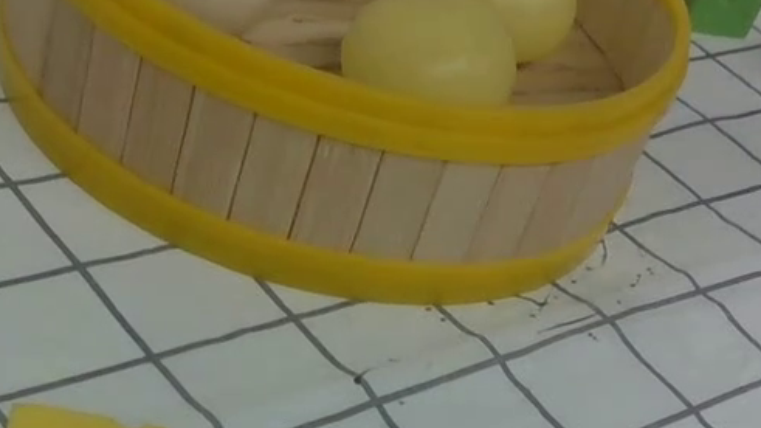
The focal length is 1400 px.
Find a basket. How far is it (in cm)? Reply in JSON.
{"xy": [340, 188], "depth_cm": 38.2}
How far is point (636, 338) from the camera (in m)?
0.43
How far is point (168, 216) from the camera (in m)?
0.40
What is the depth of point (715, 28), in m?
0.61
